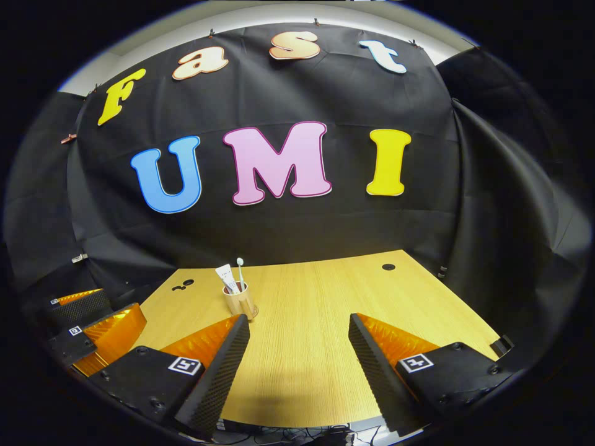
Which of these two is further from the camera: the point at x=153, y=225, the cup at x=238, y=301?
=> The point at x=153, y=225
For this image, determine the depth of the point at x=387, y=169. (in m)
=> 0.614 meters
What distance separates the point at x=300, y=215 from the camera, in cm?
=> 68.4 centimeters
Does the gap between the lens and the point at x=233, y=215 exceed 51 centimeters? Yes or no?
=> Yes
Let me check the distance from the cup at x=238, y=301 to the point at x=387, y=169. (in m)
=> 0.661 meters
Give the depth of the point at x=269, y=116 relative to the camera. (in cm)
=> 54.8 centimeters
